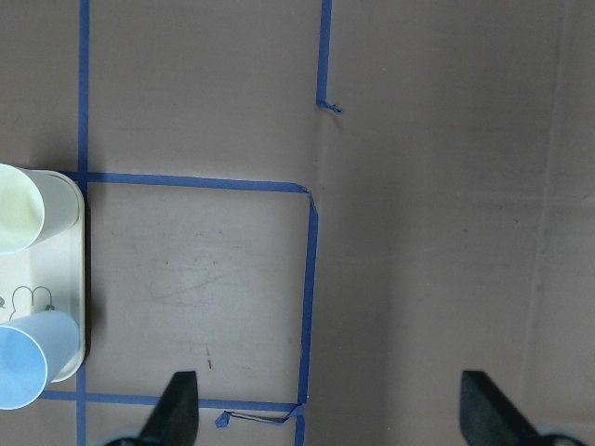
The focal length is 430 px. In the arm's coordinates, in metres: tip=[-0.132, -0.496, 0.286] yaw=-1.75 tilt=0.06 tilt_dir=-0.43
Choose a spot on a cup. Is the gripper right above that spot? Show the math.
Cup: at (40, 343)
Going straight down, the gripper lands at: (309, 264)
Gap right in the image ≈ -0.241 m
Gap up in the image ≈ -0.055 m
Image right, in the arm's axes = (cos(yaw), sin(yaw)) = (cos(-1.75), sin(-1.75)) = (-0.178, -0.984)
Image up, in the arm's axes = (-sin(yaw), cos(yaw)) = (0.984, -0.178)
Move = gap right · image right + gap up · image up = -0.241 · (-0.178, -0.984) + (-0.055) · (0.984, -0.178) = (-0.011, 0.247) m
Target = tip + move = (-0.132, -0.496) + (-0.011, 0.247) = (-0.143, -0.249) m
Distance to move = √((-0.011)² + 0.247²) = 0.247 m
Lined up (within 0.02 m)? 0.247 ≥ 0.02, so no
